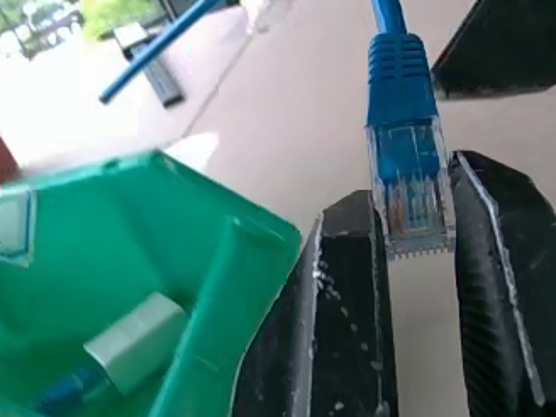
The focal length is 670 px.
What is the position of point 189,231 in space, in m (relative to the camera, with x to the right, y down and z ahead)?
(-0.033, 0.008, 0.261)

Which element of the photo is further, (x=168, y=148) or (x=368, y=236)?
(x=168, y=148)

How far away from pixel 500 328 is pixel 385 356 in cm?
1.2

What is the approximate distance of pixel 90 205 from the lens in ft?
0.87

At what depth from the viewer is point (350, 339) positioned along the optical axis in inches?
2.50

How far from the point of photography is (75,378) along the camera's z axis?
0.27 m

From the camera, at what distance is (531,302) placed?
0.06m

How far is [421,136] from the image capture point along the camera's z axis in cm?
10.0

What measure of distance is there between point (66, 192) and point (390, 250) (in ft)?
0.65

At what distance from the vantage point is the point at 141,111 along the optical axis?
1.723 feet

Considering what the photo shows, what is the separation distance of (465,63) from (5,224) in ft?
0.69

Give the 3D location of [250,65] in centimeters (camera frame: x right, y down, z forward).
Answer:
(-2.1, -11.2, 52.2)

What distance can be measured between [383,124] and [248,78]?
1.334 feet

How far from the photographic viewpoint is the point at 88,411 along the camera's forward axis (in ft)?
0.89

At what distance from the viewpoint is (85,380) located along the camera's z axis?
0.883 ft

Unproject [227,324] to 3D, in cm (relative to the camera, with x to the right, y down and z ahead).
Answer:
(-1.6, 3.8, 22.4)

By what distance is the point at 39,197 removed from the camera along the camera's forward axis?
0.27 m

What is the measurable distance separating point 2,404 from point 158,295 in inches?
4.47

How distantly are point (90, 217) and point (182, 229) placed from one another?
0.04 meters
